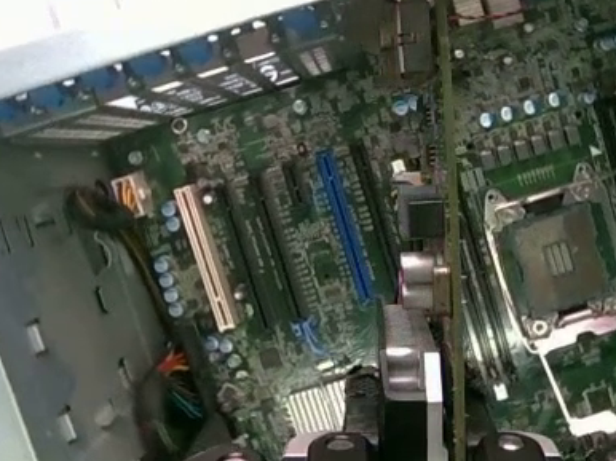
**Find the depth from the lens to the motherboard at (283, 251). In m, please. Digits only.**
0.376

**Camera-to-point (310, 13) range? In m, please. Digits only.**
0.245

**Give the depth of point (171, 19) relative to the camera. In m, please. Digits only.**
0.217

